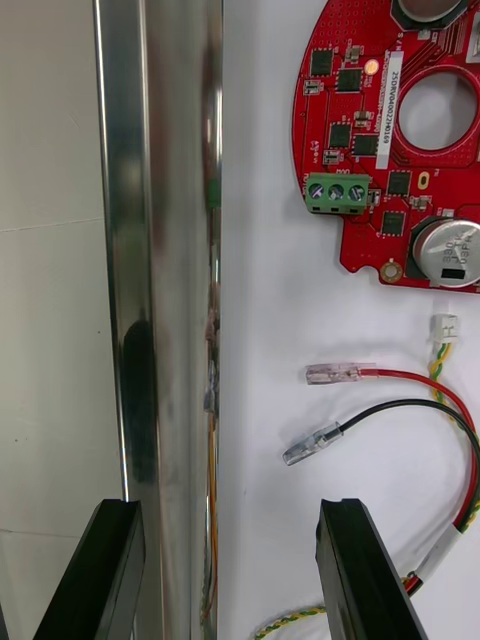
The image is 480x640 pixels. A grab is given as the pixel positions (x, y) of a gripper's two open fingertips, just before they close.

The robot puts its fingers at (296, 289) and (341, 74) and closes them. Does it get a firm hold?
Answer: Yes

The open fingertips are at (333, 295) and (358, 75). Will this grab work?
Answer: Yes

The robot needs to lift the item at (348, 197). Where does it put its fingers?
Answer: [[326, 253], [351, 130]]

